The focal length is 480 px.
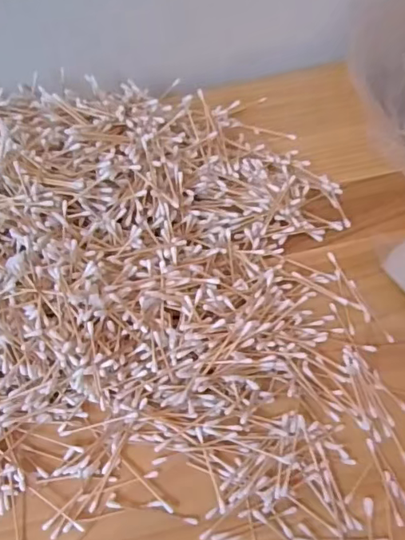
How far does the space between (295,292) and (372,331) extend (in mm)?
77

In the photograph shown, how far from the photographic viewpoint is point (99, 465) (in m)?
0.355

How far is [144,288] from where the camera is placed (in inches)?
16.04

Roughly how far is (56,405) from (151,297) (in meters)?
0.121

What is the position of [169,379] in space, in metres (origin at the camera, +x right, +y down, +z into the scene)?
(-0.029, 0.096, 0.401)

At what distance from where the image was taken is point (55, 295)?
0.378m

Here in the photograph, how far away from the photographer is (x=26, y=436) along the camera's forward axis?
0.357 meters

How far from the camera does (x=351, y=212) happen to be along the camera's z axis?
577 mm

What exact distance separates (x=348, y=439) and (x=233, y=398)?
100 mm

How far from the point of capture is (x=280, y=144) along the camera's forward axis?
61.1 centimetres

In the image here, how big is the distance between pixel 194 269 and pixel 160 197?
0.080 m

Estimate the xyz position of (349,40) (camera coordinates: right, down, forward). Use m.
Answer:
(0.158, -0.254, 0.692)

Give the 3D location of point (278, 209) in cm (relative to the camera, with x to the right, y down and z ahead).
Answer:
(6.8, -5.1, 52.8)

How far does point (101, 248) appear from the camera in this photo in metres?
0.439

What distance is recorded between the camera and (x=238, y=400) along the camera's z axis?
404 millimetres

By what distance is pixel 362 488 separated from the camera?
1.263 feet
